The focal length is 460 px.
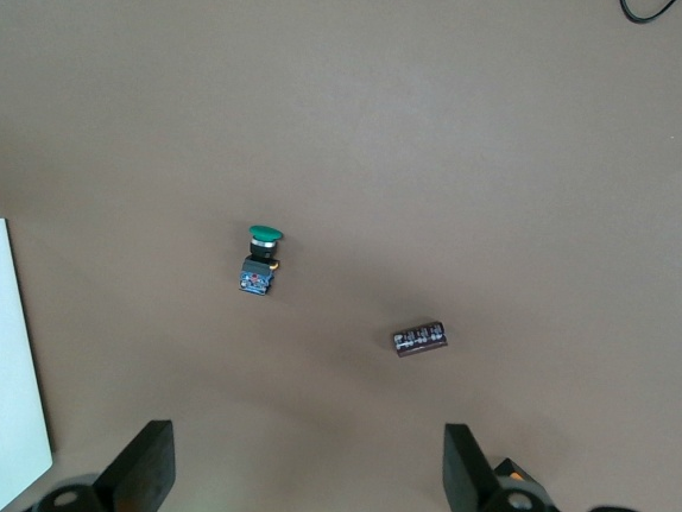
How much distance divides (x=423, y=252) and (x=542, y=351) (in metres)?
0.193

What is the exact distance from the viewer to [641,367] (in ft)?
1.822

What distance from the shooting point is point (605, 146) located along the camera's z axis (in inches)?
20.43

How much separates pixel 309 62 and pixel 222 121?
12.3 centimetres

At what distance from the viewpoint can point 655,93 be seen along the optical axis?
0.506 m

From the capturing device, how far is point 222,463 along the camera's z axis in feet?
2.056

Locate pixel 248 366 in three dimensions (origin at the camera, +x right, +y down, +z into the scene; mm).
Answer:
(-121, 145, 600)

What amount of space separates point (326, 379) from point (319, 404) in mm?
37

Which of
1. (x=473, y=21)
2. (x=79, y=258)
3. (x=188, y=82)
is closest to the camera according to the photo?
(x=473, y=21)

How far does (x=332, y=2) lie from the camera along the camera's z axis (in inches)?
20.49

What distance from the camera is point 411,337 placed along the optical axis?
55.4 cm

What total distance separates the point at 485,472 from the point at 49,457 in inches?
28.38

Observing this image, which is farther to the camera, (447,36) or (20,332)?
(20,332)

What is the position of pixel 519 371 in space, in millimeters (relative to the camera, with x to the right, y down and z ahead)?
(224, 145, 569)

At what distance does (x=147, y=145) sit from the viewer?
1.850ft

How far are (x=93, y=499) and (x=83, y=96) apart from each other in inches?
22.67

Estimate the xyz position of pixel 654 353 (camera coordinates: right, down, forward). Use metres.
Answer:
(0.383, 0.119, 0.551)

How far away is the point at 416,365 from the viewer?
57.9 cm

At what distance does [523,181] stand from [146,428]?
0.496 meters

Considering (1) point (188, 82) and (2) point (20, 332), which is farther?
(2) point (20, 332)

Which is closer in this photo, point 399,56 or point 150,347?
point 399,56

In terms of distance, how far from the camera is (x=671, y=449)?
569mm

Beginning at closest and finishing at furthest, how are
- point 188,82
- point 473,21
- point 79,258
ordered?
point 473,21
point 188,82
point 79,258
